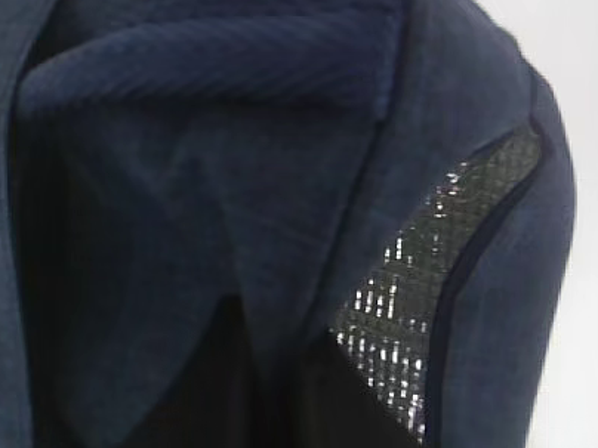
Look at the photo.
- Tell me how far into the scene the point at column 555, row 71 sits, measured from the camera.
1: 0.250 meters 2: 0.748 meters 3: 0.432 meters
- 3
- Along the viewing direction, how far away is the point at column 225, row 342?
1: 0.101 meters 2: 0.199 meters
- 1
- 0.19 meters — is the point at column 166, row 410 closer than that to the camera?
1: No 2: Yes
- 2
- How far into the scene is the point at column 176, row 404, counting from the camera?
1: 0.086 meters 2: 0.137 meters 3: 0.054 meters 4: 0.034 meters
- 1
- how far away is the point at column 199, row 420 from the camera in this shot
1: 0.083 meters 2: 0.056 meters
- 1
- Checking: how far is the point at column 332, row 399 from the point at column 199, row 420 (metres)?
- 0.016 meters.
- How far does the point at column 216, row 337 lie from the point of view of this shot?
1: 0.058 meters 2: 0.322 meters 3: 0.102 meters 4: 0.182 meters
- 3
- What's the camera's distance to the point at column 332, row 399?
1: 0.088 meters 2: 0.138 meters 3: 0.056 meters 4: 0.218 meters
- 1
